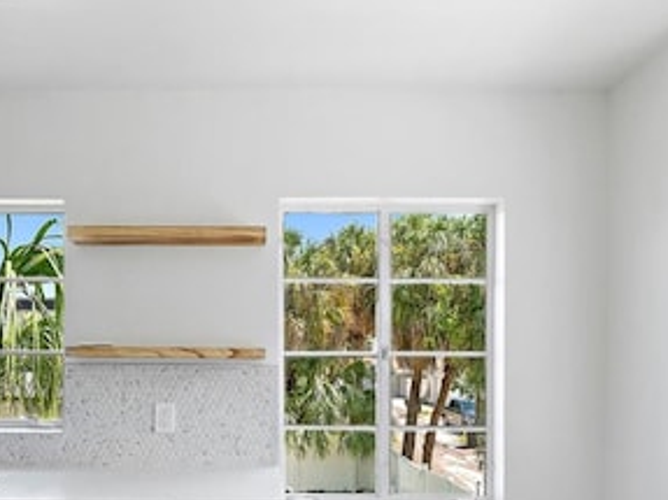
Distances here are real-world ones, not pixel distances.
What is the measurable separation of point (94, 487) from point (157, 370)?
2.12 feet

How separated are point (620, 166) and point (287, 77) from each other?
1.33 metres

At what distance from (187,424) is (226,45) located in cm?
146

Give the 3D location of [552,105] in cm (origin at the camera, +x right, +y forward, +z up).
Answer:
(86, 359, 57)

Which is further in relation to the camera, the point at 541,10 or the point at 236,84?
the point at 236,84

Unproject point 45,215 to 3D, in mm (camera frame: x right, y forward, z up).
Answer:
(-1221, 3527, 148)

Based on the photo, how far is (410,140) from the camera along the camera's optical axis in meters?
3.53

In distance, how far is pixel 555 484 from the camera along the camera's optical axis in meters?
3.43

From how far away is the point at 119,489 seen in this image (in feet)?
9.06

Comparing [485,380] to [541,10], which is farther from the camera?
[485,380]

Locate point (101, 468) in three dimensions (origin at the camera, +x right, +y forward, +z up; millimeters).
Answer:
(-931, 3266, -873)

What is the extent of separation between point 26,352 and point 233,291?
913mm

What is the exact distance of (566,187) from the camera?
357 cm

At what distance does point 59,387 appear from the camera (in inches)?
135

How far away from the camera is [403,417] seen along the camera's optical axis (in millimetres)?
3583

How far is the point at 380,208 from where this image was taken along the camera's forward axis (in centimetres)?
360

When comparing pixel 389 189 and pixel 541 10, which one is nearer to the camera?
pixel 541 10

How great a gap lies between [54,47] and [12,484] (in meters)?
1.53

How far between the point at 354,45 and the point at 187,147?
2.72ft

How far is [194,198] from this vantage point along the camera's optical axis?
3422 mm

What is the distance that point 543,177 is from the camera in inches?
140
